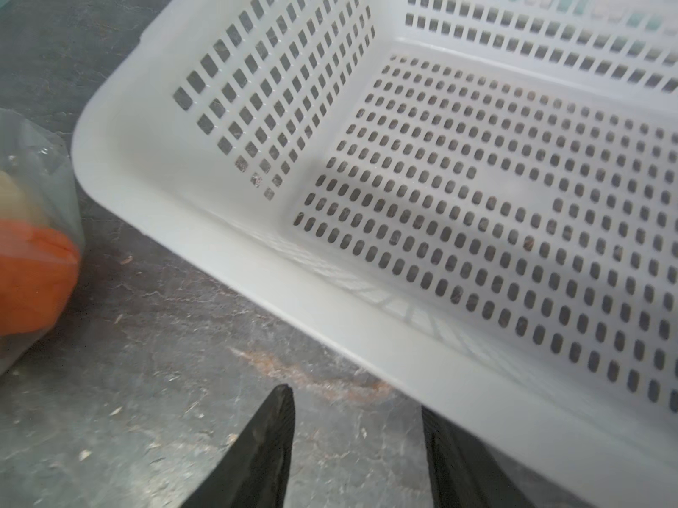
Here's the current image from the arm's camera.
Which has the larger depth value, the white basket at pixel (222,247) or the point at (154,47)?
That would be the point at (154,47).
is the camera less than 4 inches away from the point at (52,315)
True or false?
False
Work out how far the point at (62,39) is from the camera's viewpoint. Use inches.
Depth: 12.8 inches.
